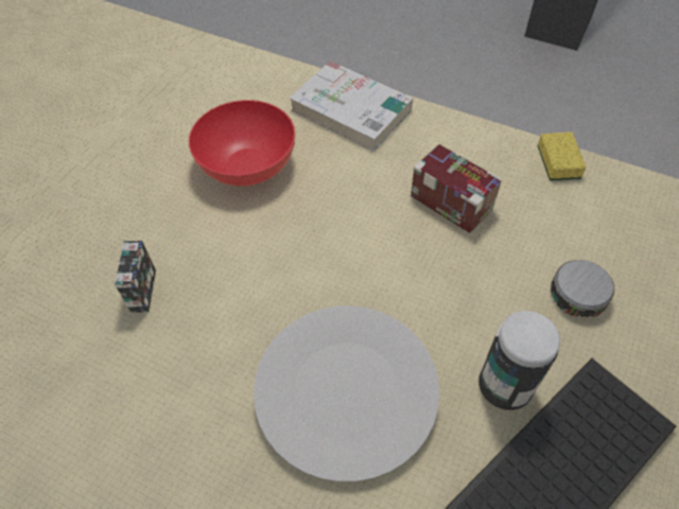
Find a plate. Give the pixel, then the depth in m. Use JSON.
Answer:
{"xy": [346, 393], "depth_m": 0.824}

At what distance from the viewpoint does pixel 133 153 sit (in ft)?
3.598

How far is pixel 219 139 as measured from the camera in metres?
1.083

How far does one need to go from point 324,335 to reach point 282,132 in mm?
395

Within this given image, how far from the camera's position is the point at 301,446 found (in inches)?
30.54

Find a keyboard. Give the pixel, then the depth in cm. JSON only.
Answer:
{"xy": [573, 449], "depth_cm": 76.4}

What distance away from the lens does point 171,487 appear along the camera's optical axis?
2.499 ft

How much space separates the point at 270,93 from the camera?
1.183 m

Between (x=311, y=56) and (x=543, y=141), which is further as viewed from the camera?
(x=311, y=56)

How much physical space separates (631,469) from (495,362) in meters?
0.217

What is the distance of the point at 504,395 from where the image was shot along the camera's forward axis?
77.2cm

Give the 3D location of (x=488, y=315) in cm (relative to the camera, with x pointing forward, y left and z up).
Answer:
(89.5, -21.8, -8.9)

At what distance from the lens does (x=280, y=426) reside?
0.790 metres

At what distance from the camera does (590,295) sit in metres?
0.871

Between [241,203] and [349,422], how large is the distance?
41.9 centimetres

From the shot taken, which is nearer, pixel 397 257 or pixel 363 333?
pixel 363 333

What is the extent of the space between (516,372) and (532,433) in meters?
0.113

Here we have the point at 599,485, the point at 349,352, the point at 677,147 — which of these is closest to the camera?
the point at 599,485

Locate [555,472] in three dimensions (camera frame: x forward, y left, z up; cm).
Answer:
(74.8, -26.4, -26.6)

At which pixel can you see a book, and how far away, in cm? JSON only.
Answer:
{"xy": [351, 105], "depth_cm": 111.4}

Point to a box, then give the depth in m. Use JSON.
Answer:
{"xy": [136, 277], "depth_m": 0.853}
